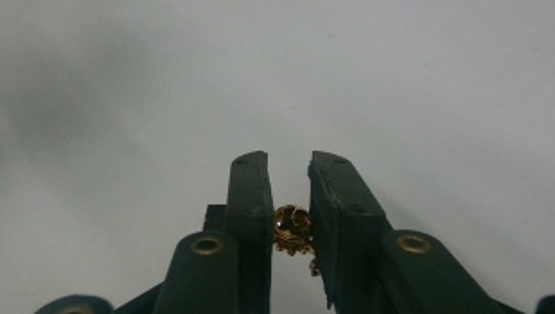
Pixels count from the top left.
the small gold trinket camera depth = 9 cm
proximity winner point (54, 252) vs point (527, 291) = point (527, 291)
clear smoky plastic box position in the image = no clear smoky plastic box in this image
